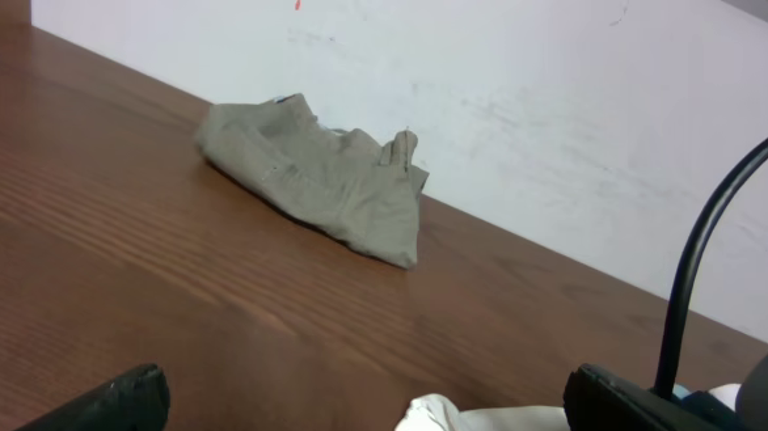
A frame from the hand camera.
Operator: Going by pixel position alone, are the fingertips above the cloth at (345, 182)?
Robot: No.
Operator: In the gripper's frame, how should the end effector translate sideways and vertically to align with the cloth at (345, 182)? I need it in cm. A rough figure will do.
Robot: The gripper should go 3 centimetres to the left and 8 centimetres down.
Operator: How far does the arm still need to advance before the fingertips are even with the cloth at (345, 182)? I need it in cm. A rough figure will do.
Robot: Around 37 centimetres to go.
